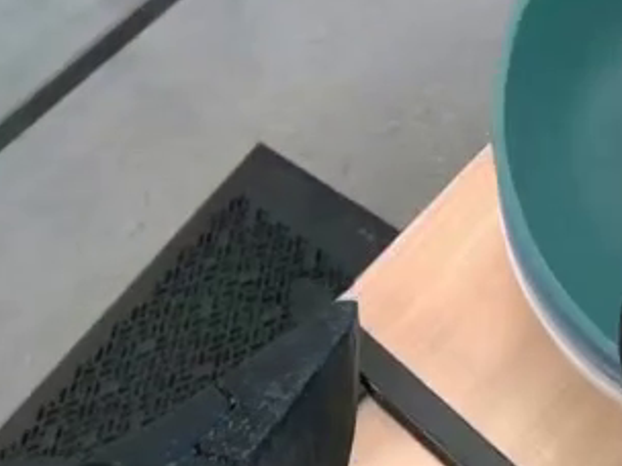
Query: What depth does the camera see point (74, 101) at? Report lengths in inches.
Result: The depth is 66.7 inches.
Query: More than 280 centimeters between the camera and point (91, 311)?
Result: nope
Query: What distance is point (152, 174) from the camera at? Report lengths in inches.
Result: It's 60.6 inches away.
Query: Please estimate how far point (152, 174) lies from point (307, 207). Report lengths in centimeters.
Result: Estimated: 83.5 centimeters.
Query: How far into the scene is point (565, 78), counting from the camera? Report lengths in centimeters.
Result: 19.2 centimeters from the camera.
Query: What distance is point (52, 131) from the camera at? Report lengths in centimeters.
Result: Around 166.5 centimeters.
